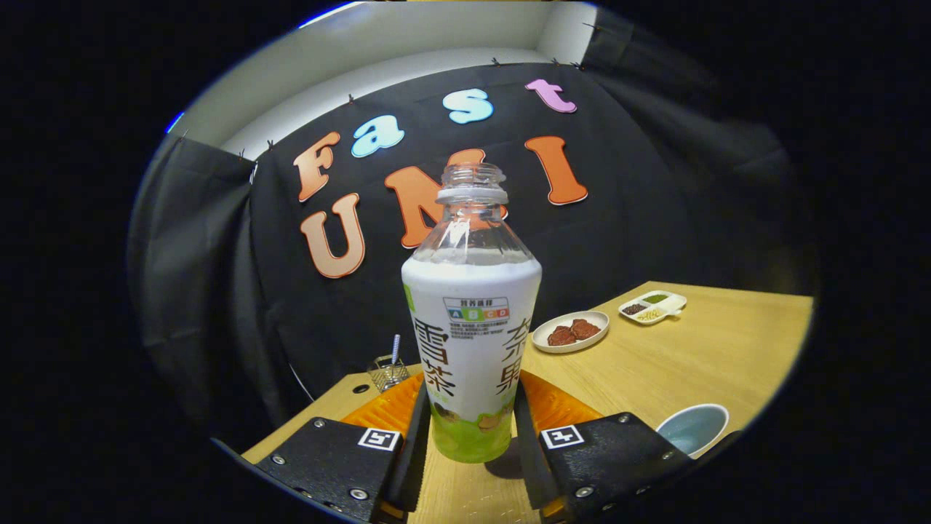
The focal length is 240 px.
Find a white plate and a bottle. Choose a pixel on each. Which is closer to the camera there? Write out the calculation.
White plate: at (596, 317), depth ≈ 53.4 cm
Bottle: at (470, 271), depth ≈ 7.8 cm
Depths: 7.8 < 53.4
Answer: bottle
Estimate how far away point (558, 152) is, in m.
0.69
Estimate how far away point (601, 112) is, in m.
0.70
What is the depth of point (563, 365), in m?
0.39
